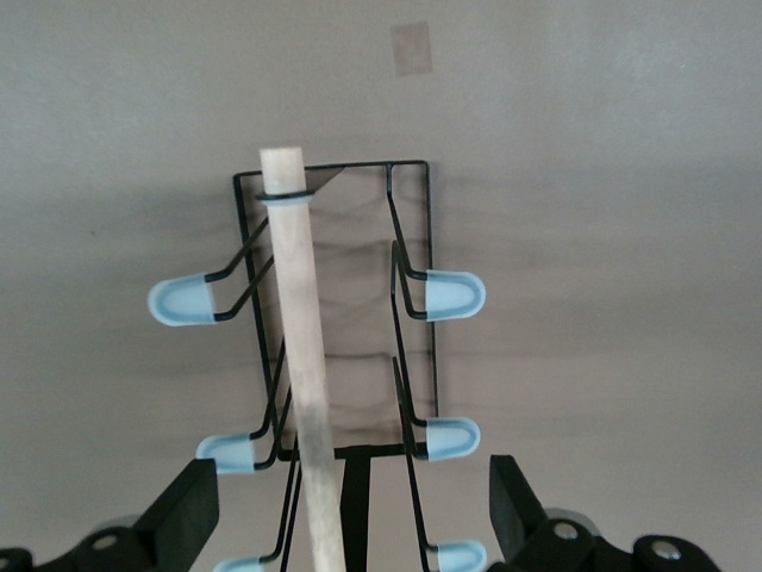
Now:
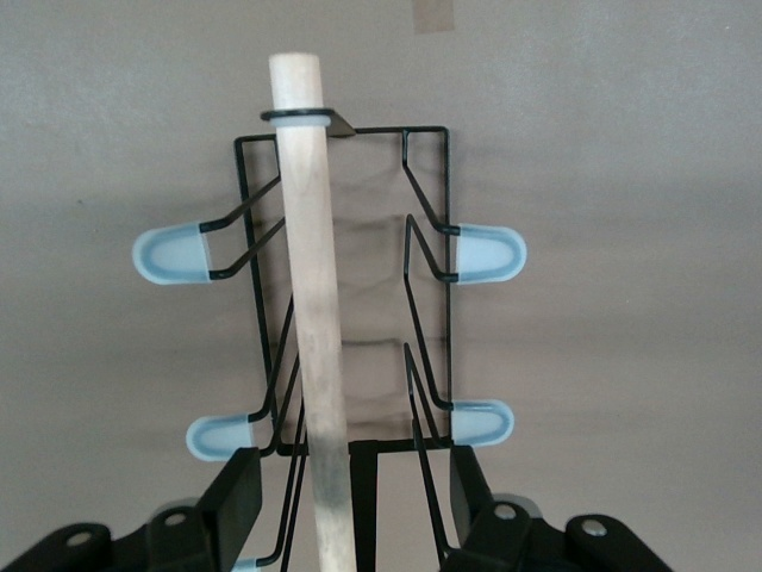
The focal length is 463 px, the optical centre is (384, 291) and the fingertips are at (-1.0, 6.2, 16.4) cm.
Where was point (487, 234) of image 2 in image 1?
[451, 278]
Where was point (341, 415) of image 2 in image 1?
[327, 436]
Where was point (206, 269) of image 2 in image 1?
[211, 312]
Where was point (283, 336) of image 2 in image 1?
[281, 355]
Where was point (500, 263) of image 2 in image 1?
[463, 303]
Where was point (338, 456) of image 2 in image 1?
[326, 470]
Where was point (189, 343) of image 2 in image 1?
[194, 360]
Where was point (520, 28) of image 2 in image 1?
[493, 69]
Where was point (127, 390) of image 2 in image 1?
[137, 403]
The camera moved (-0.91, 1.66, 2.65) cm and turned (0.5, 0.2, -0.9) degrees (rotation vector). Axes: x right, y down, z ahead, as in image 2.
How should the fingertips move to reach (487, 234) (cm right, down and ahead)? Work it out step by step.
In image 1: (451, 278)
Lens distortion: small
With the camera's turn undone = (451, 278) rotated by (-0.5, -0.2, 0.9) degrees = (450, 283)
Disparity in y = 283 − 234 = 49 px
Pixels from centre = 283 − 291 = -8 px
Depth = (focal length × move down − pixels from centre × move ahead) / disparity = (463 × 1.66 − (-8) × 2.65) / 49 = (768.58 − (-21.2)) / 49 = 789.78 / 49 = 16.1 cm
Right of the camera = (x − centre x) × depth / focal length = (487 − 384) × 16.1 / 463 = 3.6 cm
Down from the camera = (y − centre y) × depth / focal length = (234 − 291) × 16.1 / 463 = -2.0 cm
From the fingertips = (right, down, depth) − fingertips = (3.6, -2.0, 16.1) − (-1.0, 6.2, 16.4) = (4.6, -8.2, -0.3) cm
Between the fingers? no
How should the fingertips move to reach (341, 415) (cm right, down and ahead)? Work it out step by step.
In image 1: (327, 436)
Lens distortion: small
With the camera's turn undone = (327, 436) rotated by (-0.5, -0.2, 0.9) degrees = (323, 440)
Disparity in y = 440 − 415 = 25 px
Pixels from centre = 440 − 291 = 149 px
Depth = (focal length × move down − pixels from centre × move ahead) / disparity = (463 × 1.66 − 149 × 2.65) / 25 = (768.58 − 394.85) / 25 = 373.73 / 25 = 14.9 cm
Right of the camera = (x − centre x) × depth / focal length = (341 − 384) × 14.9 / 463 = -1.4 cm
Down from the camera = (y − centre y) × depth / focal length = (415 − 291) × 14.9 / 463 = 4.0 cm
From the fingertips = (right, down, depth) − fingertips = (-1.4, 4.0, 14.9) − (-1.0, 6.2, 16.4) = (-0.4, -2.2, -1.5) cm
Between the fingers? no
